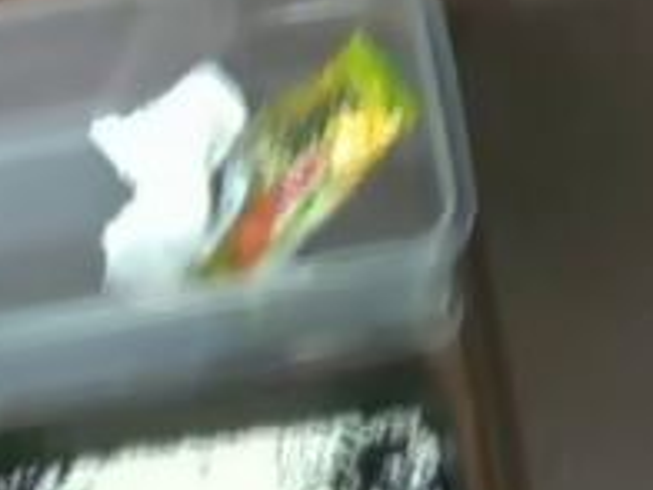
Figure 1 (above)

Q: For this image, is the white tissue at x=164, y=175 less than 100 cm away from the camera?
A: yes
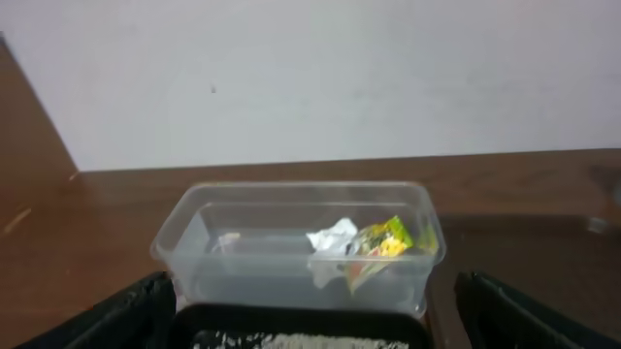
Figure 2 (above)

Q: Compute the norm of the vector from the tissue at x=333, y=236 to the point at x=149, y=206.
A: Approximately 35.6 cm.
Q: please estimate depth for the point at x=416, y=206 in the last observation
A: Close to 40.1 cm.
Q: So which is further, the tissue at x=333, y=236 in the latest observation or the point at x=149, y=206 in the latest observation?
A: The point at x=149, y=206 in the latest observation sits farther back.
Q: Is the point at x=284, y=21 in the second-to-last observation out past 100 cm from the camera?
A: no
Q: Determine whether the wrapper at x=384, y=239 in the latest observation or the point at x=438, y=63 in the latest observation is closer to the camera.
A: The wrapper at x=384, y=239 in the latest observation sits closer.
